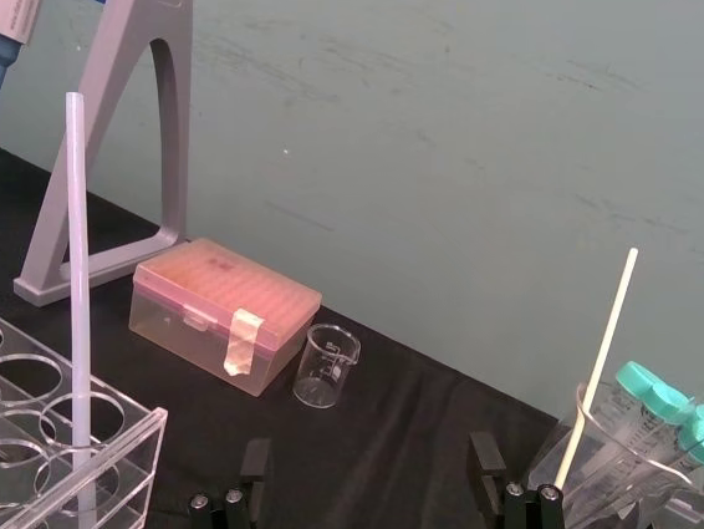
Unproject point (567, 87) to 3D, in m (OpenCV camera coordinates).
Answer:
(0.263, -0.215, 0.605)

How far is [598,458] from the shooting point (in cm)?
28.1

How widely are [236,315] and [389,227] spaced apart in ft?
1.434

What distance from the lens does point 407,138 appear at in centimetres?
68.2

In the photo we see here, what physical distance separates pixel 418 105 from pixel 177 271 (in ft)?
1.450

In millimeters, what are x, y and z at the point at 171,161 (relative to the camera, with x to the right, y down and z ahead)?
(-157, -89, 422)

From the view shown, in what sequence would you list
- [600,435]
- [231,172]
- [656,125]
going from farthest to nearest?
[231,172]
[656,125]
[600,435]

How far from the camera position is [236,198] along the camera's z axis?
2.611ft

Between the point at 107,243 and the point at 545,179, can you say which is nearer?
the point at 107,243

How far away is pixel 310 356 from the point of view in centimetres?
33.9

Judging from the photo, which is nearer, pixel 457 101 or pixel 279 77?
pixel 457 101

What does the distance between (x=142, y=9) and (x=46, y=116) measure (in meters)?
0.687

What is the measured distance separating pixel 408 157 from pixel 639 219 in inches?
12.05

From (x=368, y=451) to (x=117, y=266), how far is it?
0.249m

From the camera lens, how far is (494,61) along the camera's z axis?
0.622 m

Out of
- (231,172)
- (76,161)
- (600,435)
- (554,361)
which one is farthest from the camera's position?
(231,172)

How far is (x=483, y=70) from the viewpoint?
629mm

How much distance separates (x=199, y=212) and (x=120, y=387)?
0.560 m

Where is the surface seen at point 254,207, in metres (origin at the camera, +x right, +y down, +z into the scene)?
(-0.158, -0.092, 0.791)

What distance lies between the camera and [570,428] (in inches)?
12.35

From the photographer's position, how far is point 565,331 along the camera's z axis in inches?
27.24

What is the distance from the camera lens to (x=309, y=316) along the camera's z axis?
371mm
